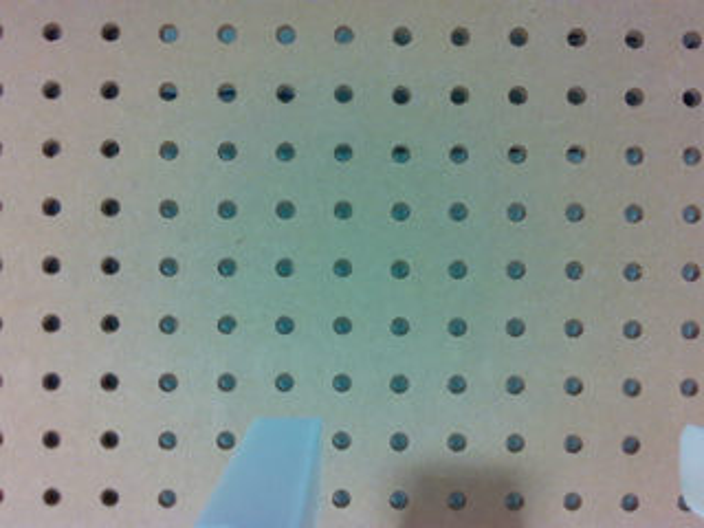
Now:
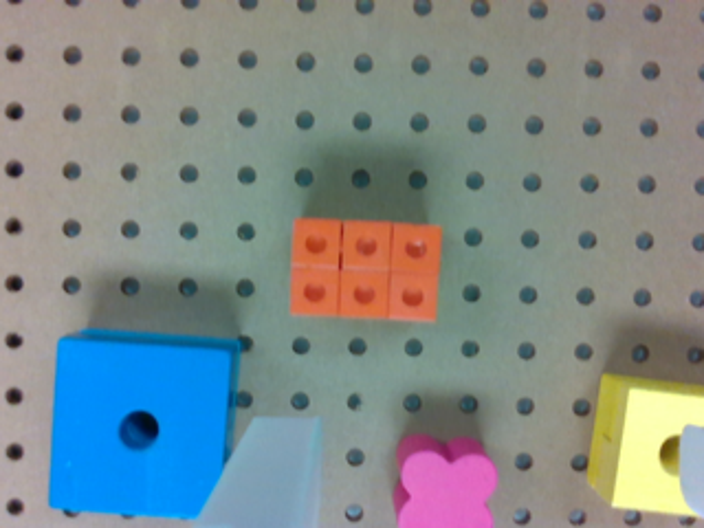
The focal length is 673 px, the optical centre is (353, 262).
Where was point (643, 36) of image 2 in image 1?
out of view
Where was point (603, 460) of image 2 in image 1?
out of view
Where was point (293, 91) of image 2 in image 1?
[388, 414]
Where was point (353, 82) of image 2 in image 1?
[447, 405]
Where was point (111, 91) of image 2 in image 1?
[207, 418]
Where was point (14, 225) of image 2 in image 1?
out of view
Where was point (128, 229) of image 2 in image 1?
out of view
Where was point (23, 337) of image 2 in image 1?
out of view
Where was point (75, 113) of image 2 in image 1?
[170, 438]
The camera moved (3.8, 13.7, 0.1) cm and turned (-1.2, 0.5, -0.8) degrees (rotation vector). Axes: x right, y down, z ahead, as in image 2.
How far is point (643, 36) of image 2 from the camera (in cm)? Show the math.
In image 1: out of view, so can't triangulate
Estimated depth ~ 30.0 cm
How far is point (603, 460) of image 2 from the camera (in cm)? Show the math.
In image 1: out of view, so can't triangulate
Estimated depth ~ 29.2 cm
